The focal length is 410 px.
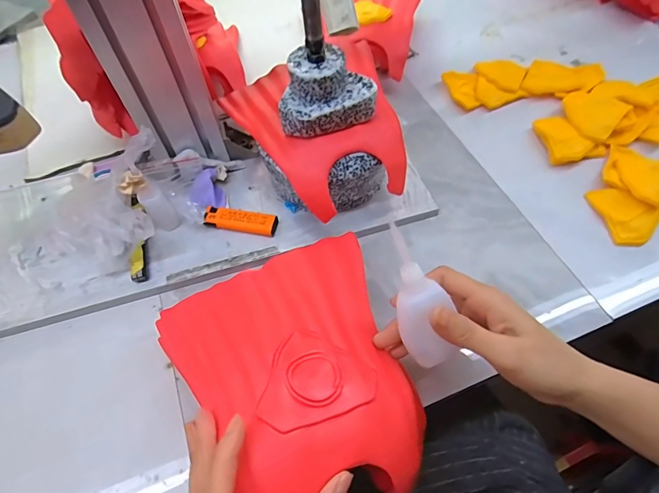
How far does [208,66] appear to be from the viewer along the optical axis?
0.52 metres

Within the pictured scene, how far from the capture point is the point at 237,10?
0.74m

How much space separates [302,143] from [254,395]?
0.24 metres

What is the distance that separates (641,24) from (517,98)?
30.0cm

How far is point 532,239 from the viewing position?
434 millimetres

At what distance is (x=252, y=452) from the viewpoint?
0.24 metres

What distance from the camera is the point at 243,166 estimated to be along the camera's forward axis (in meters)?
0.49

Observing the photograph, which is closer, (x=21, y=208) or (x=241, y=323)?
(x=241, y=323)

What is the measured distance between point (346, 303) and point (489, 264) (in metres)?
0.18

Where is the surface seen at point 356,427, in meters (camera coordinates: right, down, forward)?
(0.017, 0.114, 0.255)

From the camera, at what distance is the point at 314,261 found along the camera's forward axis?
0.35 m

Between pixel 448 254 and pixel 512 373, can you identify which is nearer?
pixel 512 373

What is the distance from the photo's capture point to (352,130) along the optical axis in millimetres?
397

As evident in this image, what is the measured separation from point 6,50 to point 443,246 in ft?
2.61

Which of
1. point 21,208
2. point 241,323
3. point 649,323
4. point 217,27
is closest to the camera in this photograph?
point 241,323

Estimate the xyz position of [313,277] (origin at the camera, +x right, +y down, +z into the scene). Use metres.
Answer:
(-0.013, 0.025, 0.334)

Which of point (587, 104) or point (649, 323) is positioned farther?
point (649, 323)

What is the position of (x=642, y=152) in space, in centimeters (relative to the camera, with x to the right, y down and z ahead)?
(37.3, -11.3, 48.4)

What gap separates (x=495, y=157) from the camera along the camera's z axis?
1.650 feet

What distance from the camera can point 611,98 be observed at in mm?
510

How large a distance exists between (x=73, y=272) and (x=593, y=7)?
2.867 feet

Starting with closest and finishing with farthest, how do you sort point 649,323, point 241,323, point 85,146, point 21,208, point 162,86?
1. point 241,323
2. point 162,86
3. point 21,208
4. point 85,146
5. point 649,323

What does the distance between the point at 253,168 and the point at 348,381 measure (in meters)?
0.31
